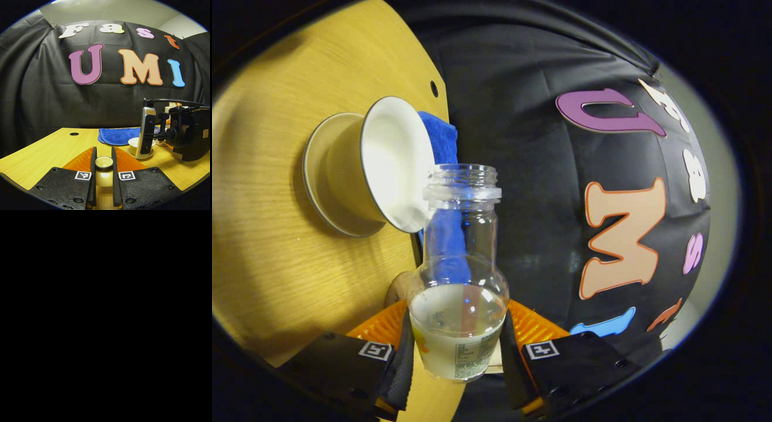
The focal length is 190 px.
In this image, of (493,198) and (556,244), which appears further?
(556,244)

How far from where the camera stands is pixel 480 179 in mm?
88

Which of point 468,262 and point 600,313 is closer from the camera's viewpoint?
point 468,262

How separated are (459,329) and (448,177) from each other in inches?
3.45

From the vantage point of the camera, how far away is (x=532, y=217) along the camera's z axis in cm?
44.8

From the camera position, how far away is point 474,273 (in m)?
0.089

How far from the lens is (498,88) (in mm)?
416

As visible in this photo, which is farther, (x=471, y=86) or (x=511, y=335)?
(x=471, y=86)

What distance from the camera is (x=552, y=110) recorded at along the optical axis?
1.428 feet

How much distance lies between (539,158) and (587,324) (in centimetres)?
57.5

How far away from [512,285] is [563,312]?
192 millimetres

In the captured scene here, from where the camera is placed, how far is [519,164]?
455mm

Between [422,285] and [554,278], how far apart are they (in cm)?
43.5

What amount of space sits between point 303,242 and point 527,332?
16.1 cm

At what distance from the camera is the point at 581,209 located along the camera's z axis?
42.6cm

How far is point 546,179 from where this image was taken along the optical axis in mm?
443

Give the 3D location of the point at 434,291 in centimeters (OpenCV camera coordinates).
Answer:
(-2.8, 4.7, 8.3)

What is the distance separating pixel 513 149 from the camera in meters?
0.458

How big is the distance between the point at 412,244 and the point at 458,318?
0.538 ft

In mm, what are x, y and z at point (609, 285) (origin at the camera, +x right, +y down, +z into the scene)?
(350, 231, 415)

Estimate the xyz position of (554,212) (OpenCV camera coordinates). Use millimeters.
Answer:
(155, 5, 438)
